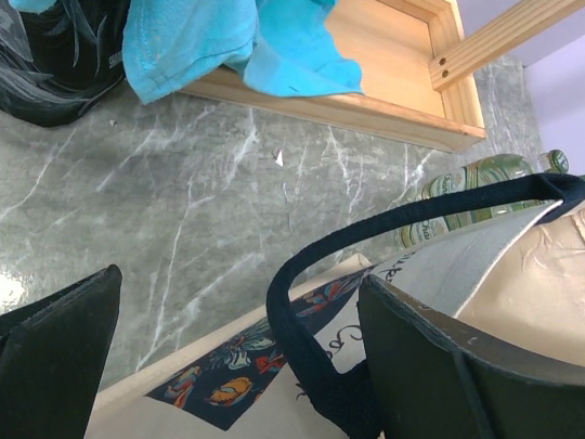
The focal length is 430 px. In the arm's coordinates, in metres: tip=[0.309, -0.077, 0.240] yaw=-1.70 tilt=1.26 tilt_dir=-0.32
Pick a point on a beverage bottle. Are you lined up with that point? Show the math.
Beverage bottle: at (505, 167)
Going straight down, the gripper lands at: (106, 330)
Offset right in the picture ≈ 0.375 m
Offset up in the picture ≈ 0.186 m
Picture right, in the arm's axes = (cos(yaw), sin(yaw)) = (cos(-1.70), sin(-1.70)) = (-0.129, -0.992)
Picture up, in the arm's axes = (-sin(yaw), cos(yaw)) = (0.992, -0.129)
Move = offset right × picture right + offset up × picture up = 0.375 × (-0.129, -0.992) + 0.186 × (0.992, -0.129) = (0.136, -0.396) m
Goal = tip + move = (0.309, -0.077) + (0.136, -0.396) = (0.445, -0.473) m
Distance to move = √(0.136² + (-0.396)²) = 0.419 m
Lined up (within 0.02 m)? 0.419 ≥ 0.02, so no
